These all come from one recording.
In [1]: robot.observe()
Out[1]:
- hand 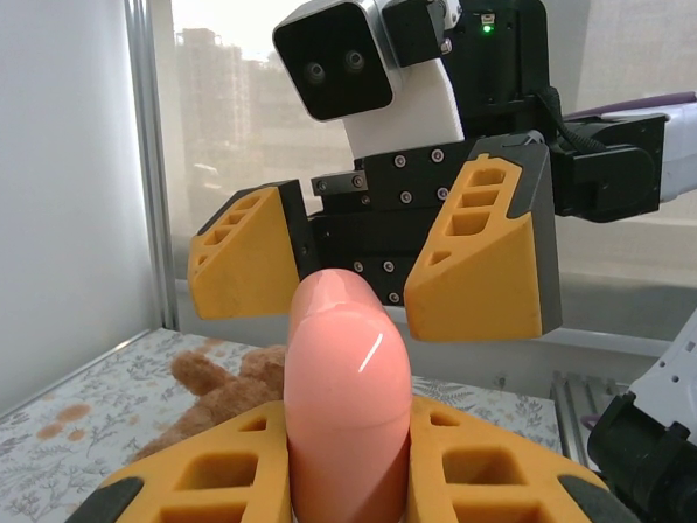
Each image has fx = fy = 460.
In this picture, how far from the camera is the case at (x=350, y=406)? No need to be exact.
About 7 cm.
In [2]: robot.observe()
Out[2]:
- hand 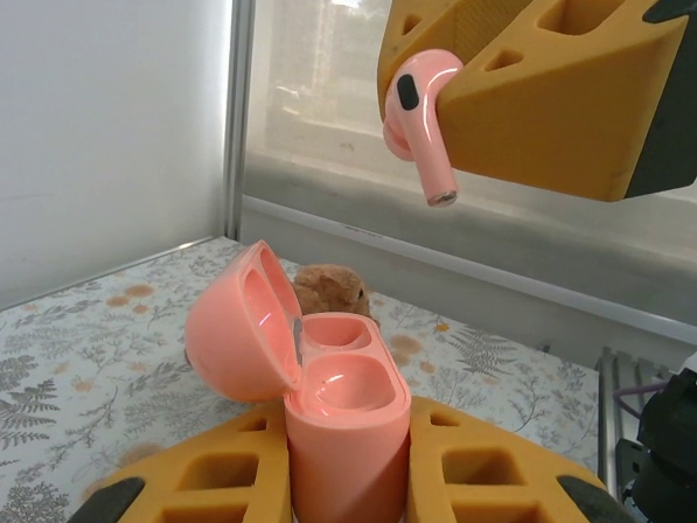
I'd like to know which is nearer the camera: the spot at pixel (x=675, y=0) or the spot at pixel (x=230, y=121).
The spot at pixel (x=675, y=0).
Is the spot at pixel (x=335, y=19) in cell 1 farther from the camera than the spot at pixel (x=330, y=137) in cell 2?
No.
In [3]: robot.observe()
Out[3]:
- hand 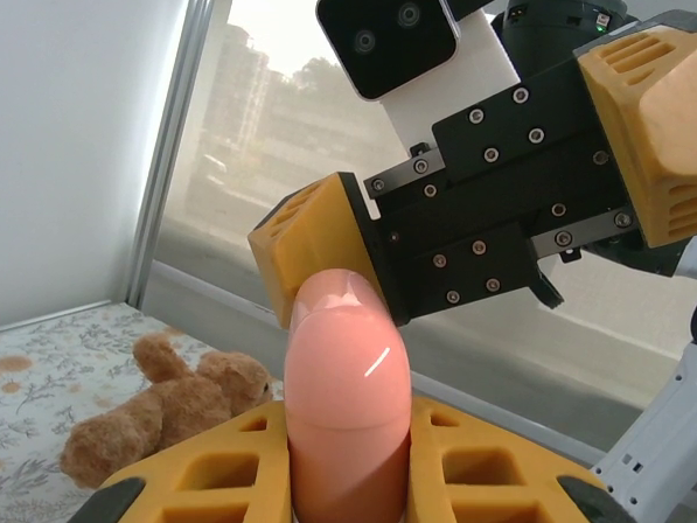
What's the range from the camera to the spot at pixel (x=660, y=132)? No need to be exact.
About 8 cm.
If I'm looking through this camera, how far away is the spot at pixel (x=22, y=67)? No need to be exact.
About 59 cm.
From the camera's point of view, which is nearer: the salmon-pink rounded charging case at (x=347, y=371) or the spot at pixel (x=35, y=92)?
The salmon-pink rounded charging case at (x=347, y=371).
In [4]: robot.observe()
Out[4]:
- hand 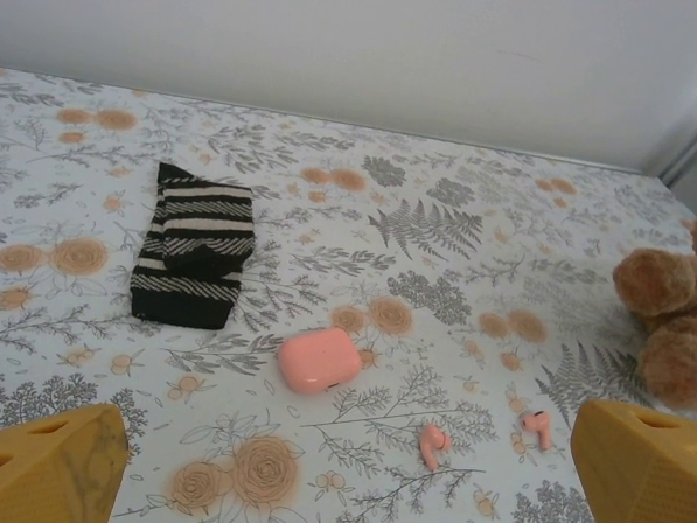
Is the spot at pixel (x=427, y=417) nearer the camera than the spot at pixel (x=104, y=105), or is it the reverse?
The spot at pixel (x=427, y=417).
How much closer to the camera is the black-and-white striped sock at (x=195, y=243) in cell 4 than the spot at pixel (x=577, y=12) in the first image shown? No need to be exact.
26 cm.
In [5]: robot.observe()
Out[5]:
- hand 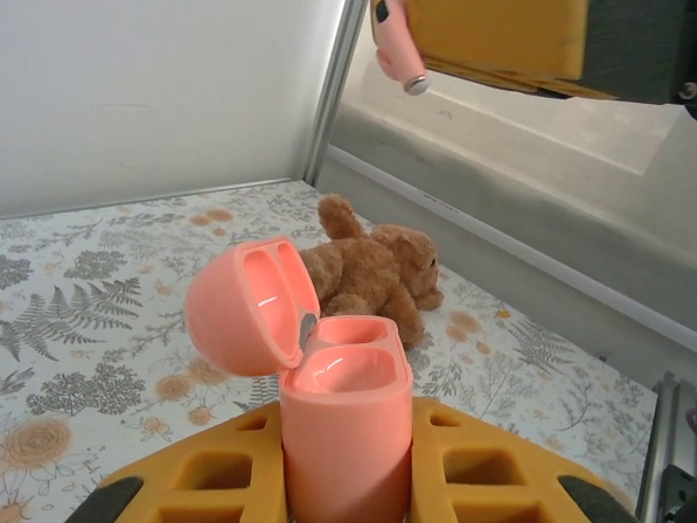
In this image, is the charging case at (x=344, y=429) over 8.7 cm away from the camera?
No.
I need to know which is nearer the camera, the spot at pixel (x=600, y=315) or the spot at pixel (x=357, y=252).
The spot at pixel (x=357, y=252).
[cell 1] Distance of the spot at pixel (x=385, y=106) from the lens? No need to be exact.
About 18 cm.
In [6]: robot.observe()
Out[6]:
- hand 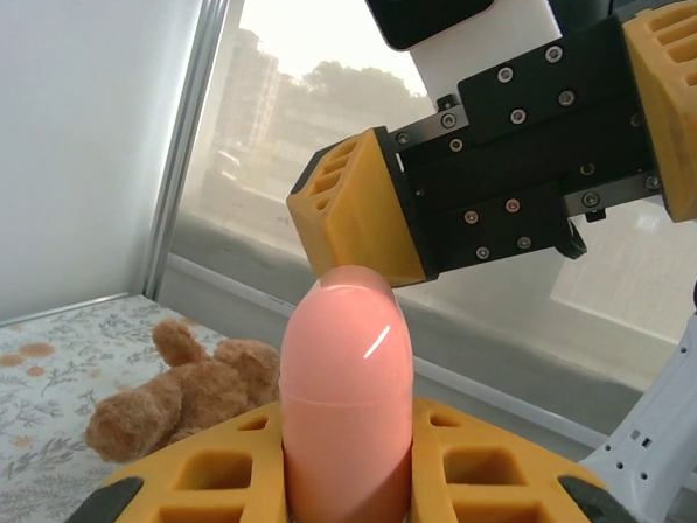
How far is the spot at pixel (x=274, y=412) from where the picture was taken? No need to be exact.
About 8 cm.
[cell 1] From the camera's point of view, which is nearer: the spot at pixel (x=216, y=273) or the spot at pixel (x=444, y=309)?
The spot at pixel (x=444, y=309).
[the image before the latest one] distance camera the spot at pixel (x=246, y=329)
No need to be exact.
About 7 cm.
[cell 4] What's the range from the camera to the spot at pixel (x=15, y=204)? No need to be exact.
About 37 cm.
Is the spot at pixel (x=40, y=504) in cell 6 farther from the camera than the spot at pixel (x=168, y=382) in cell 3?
No.
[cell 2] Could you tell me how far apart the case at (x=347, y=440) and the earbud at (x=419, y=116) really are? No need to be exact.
About 6 cm.
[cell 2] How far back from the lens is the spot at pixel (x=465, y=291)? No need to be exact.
About 84 cm.
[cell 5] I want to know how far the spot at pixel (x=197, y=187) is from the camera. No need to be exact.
About 82 cm.
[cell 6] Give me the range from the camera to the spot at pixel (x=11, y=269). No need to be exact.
About 68 cm.
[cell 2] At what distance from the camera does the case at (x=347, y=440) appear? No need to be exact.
About 7 cm.
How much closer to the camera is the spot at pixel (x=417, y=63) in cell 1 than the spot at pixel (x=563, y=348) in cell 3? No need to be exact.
59 cm.
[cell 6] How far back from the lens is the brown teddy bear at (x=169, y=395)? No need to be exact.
About 46 cm.
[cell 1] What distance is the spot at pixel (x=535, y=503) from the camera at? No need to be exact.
About 6 cm.
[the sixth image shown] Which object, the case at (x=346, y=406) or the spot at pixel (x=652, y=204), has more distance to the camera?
The spot at pixel (x=652, y=204).
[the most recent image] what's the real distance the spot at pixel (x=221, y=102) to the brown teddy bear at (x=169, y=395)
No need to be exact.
About 61 cm.
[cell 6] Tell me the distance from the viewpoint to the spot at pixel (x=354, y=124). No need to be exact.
About 81 cm.
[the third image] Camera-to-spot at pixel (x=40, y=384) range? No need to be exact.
About 57 cm.
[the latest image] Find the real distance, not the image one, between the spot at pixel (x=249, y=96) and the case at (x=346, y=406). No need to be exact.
About 89 cm.
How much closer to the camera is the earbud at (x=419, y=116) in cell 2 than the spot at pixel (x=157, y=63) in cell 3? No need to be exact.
71 cm.
